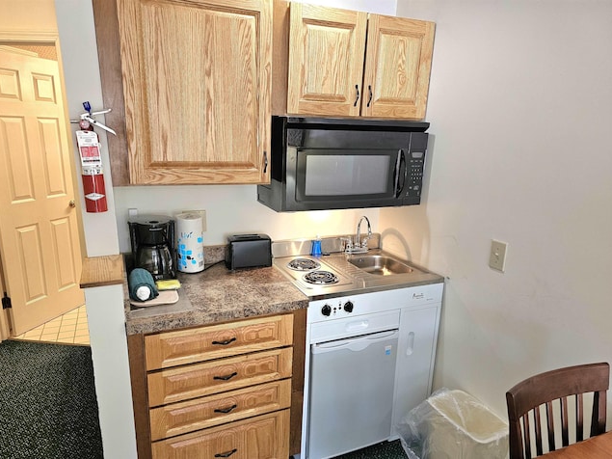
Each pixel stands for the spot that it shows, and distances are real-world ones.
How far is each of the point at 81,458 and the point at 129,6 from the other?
201 centimetres

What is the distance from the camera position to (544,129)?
1.45 meters

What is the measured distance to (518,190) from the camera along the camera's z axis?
1568 millimetres

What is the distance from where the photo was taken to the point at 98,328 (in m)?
1.38

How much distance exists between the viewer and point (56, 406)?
2.23 meters

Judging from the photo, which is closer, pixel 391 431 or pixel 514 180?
pixel 514 180

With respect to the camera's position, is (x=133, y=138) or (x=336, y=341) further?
(x=336, y=341)

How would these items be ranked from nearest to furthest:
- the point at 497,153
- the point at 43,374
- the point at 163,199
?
the point at 497,153
the point at 163,199
the point at 43,374

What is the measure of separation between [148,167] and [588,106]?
1.59 metres

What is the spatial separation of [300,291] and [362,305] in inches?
11.8

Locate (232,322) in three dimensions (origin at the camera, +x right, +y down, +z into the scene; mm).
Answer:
(-289, 367, 1548)

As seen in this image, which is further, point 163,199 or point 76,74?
point 163,199

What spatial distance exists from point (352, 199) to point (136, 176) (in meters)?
0.95

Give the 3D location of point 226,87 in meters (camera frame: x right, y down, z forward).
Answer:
(-0.32, -0.57, 1.57)

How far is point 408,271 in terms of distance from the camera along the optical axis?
212cm

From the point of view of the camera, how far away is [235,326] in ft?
5.09

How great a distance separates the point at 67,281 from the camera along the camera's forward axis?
332cm

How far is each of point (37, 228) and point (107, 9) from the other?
2236 mm

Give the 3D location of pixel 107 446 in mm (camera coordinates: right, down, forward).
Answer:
(-757, 829, 1494)

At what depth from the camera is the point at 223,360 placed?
1.57 m

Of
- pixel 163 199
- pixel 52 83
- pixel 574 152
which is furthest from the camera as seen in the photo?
pixel 52 83

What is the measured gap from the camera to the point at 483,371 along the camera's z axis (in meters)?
1.79

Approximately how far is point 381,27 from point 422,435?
185cm
